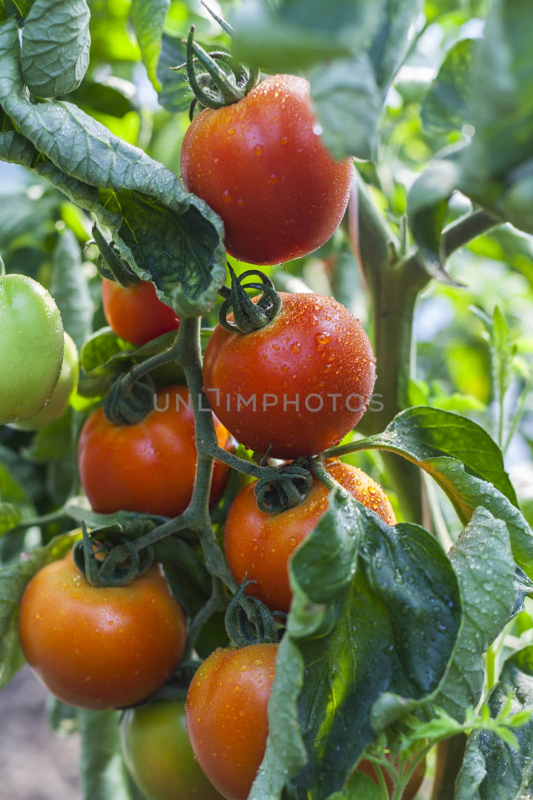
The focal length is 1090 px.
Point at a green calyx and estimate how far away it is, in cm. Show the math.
Position in the image: (245, 305)
Edge pixels: (229, 330), (267, 277)
Size in pixels = √((267 - 229)² + (330 - 277)²) = 65 px
True size ≈ 2.6 cm
Distance = focal length · true size / size in pixels = 1090 · 2.6 / 65 = 43.6 cm
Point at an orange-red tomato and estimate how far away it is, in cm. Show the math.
Position in the image: (267, 173)
Edge pixels: (239, 102), (301, 254)
Size in pixels = √((301 - 239)² + (254 - 102)²) = 164 px
True size ≈ 5.9 cm
Distance = focal length · true size / size in pixels = 1090 · 5.9 / 164 = 39.2 cm
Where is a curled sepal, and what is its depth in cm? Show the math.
Position in the image: (112, 560)
Edge pixels: (73, 556), (151, 565)
Size in pixels = √((151 - 73)² + (565 - 556)²) = 79 px
True size ≈ 3.4 cm
Distance = focal length · true size / size in pixels = 1090 · 3.4 / 79 = 46.9 cm
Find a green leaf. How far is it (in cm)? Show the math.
Position in the image: (479, 607)
Edge pixels: (459, 721), (491, 514)
Size in pixels = √((491 - 459)² + (721 - 514)²) = 209 px
True size ≈ 7.3 cm
Distance = focal length · true size / size in pixels = 1090 · 7.3 / 209 = 38.1 cm
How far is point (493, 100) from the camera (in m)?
0.311
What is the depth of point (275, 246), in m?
0.408
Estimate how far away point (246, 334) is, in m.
0.422
